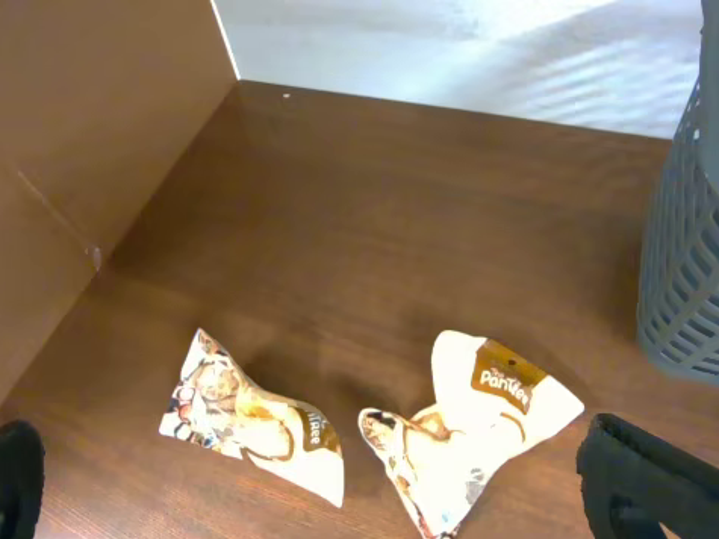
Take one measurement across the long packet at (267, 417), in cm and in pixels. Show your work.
Actual span ~ 18.0 cm
Edges: (180, 381), (340, 447)
Apparent span = sqrt((340 - 180)**2 + (447 - 381)**2) = 173 px
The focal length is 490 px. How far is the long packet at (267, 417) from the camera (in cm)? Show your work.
Depth = focal length * actual span / apparent span = 490 * 18.0 / 173 = 51.0 cm
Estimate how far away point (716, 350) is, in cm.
41.2
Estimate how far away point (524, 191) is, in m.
0.65
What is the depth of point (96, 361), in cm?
61.1
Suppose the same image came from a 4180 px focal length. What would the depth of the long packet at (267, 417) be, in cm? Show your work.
Depth = focal length * actual span / apparent span = 4180 * 18.0 / 173 = 434.9 cm
